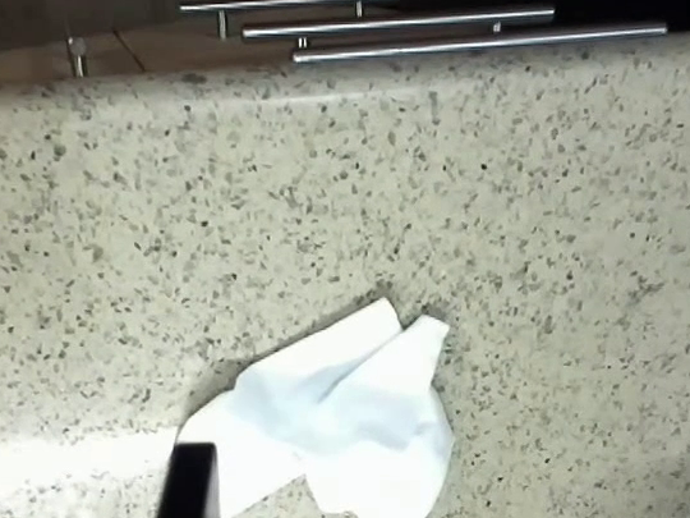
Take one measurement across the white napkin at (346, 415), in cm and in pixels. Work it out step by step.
Physical size ≈ 12.1 cm
Endpoints: (187, 421), (444, 412)
Apparent size = √((444 − 187)² + (421 − 412)²) = 257 px
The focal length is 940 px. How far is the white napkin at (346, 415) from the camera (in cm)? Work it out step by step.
Depth = focal length × physical size / apparent size = 940 × 12.1 / 257 = 44.3 cm
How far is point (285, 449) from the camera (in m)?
0.44
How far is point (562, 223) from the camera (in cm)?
42.8
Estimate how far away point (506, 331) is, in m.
0.45
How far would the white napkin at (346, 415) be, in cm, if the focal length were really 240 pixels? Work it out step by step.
Depth = focal length × physical size / apparent size = 240 × 12.1 / 257 = 11.3 cm
